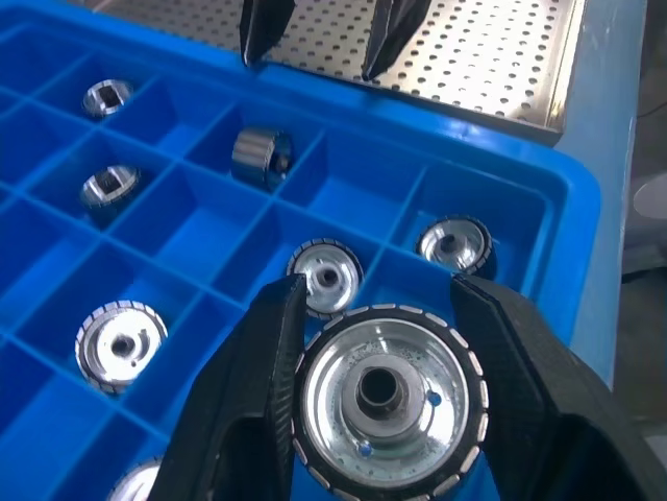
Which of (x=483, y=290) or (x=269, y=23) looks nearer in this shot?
(x=483, y=290)

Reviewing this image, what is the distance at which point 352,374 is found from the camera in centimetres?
8.2

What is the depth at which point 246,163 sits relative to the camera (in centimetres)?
21.0

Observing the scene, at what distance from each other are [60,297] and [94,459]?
6.9cm

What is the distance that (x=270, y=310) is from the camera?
8.5 cm

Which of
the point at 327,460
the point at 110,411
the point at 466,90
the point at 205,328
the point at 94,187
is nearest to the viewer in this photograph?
the point at 327,460

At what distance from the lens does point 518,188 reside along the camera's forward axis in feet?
0.58

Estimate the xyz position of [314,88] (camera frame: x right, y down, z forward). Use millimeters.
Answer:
(-10, -82, 199)

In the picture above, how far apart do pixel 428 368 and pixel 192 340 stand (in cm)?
11.8

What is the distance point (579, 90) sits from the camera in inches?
11.22

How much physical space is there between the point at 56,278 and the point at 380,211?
6.59 inches

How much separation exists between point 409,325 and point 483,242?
105 mm

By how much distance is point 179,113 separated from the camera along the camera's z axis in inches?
9.93

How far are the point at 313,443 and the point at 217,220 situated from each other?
6.28 inches

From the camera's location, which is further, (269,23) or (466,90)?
(466,90)

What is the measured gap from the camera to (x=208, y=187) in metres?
0.21

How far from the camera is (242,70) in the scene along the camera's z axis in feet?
0.69

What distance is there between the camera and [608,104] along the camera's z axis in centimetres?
27.5

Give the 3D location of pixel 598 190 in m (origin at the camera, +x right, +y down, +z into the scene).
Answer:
(0.105, -0.026, 0.161)

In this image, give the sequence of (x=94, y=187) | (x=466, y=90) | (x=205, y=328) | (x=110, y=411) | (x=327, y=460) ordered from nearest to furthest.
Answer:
(x=327, y=460) < (x=110, y=411) < (x=205, y=328) < (x=94, y=187) < (x=466, y=90)

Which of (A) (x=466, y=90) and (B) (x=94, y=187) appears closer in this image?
(B) (x=94, y=187)

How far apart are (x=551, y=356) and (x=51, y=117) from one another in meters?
0.27

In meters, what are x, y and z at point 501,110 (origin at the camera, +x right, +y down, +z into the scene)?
(0.113, -0.099, 0.274)
